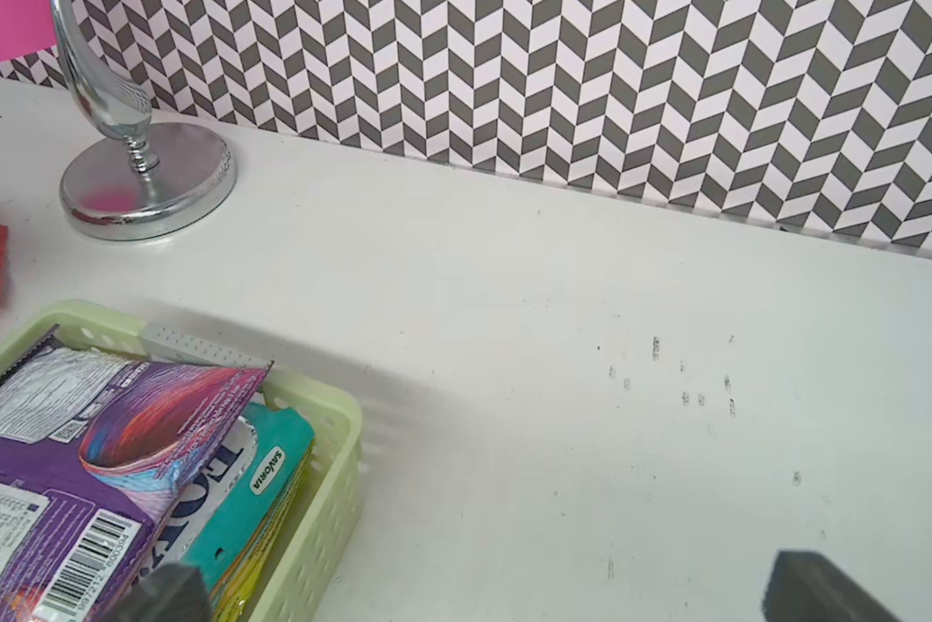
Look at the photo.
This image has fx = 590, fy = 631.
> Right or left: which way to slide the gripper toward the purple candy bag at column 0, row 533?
Left
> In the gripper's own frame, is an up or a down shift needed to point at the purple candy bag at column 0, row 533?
Down
